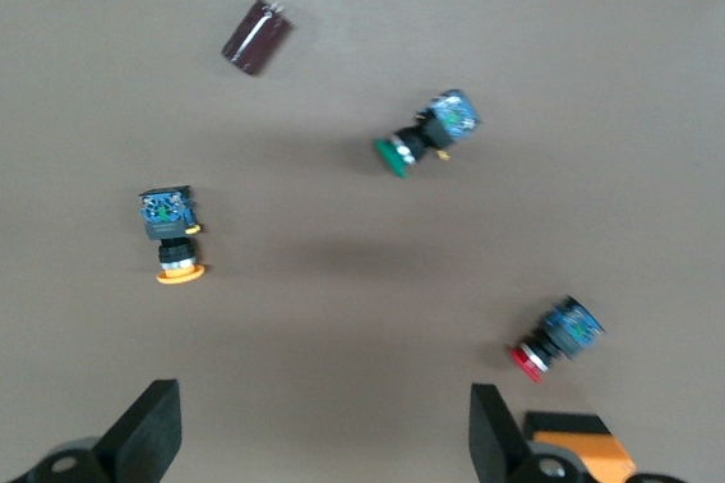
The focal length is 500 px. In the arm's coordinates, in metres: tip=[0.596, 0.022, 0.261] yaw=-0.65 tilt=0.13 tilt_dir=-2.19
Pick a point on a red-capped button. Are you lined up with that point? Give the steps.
Red-capped button: pixel (553, 339)
Going straight down, the gripper lands at: (345, 207)
Offset right in the picture ≈ 0.183 m
Offset up in the picture ≈ -0.116 m
Picture right, in the arm's axes = (cos(yaw), sin(yaw)) = (cos(-0.65), sin(-0.65)) = (0.796, -0.605)
Picture up, in the arm's axes = (-sin(yaw), cos(yaw)) = (0.605, 0.796)
Move = offset right * picture right + offset up * picture up = 0.183 * (0.796, -0.605) + (-0.116) * (0.605, 0.796) = (0.075, -0.203) m
Target = tip + move = (0.596, 0.022) + (0.075, -0.203) = (0.671, -0.181) m
Distance to move = sqrt(0.075^2 + (-0.203)^2) = 0.216 m
Lined up (within 0.02 m)? 0.216 >= 0.02, so no
